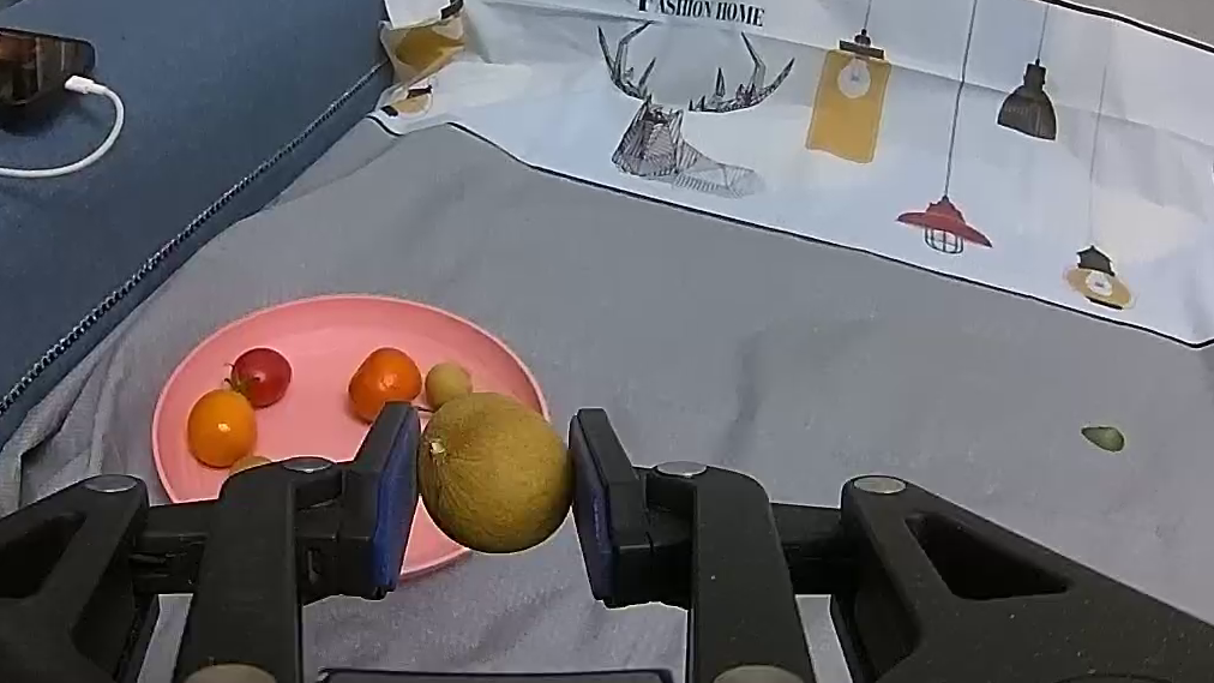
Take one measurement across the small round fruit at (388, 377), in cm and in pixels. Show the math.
Physical span ~ 3.8 cm
Edges: (349, 398), (414, 364)
Span in the image = sqrt((414 - 349)**2 + (398 - 364)**2) = 73 px
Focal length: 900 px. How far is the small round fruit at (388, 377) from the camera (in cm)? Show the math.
Distance = focal length * physical span / span in the image = 900 * 3.8 / 73 = 46.8 cm
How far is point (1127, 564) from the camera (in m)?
0.375
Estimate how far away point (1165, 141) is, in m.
0.645
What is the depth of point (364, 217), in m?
0.617
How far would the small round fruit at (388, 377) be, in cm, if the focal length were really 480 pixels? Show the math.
Distance = focal length * physical span / span in the image = 480 * 3.8 / 73 = 25.0 cm
